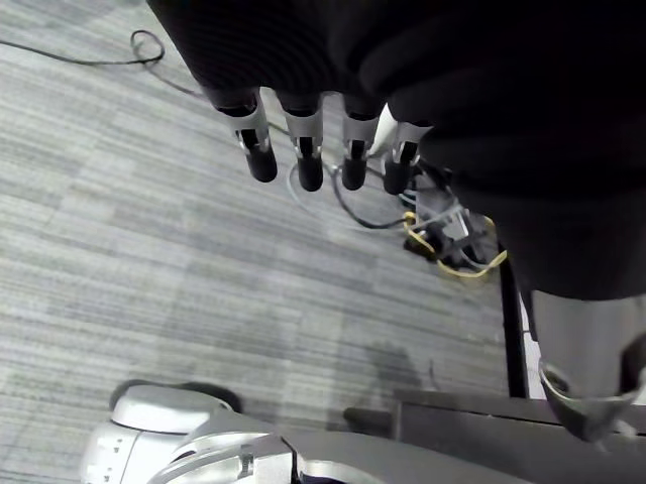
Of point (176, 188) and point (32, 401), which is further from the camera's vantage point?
point (176, 188)

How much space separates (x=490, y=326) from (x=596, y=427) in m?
0.868

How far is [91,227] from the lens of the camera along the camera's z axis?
0.572 meters

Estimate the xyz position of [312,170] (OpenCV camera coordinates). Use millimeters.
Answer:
(-12, -48, 179)

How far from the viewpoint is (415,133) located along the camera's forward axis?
134mm

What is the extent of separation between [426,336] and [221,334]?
19.08 inches

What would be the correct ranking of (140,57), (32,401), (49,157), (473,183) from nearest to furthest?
(473,183)
(32,401)
(49,157)
(140,57)

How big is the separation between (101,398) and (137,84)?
671 mm

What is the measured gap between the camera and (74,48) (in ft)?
2.233

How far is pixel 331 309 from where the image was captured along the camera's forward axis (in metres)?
0.685

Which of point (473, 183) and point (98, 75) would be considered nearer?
point (473, 183)

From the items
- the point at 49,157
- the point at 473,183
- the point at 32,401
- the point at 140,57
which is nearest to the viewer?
the point at 473,183

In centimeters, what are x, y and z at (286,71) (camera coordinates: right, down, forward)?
(-1.2, -4.5, 7.5)

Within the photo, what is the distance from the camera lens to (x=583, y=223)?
0.052 meters

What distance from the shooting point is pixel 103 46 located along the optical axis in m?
0.707

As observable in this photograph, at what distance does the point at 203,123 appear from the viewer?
28.59 inches

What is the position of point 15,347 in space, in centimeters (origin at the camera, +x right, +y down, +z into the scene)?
(-50.5, 15.1, 47.2)

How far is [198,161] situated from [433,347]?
71.5 centimetres

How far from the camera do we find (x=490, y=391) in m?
0.786

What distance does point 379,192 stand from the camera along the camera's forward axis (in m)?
0.842

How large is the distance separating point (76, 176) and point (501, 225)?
77.1 centimetres

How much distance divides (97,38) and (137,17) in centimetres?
12.2

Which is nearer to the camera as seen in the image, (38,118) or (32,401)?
(32,401)
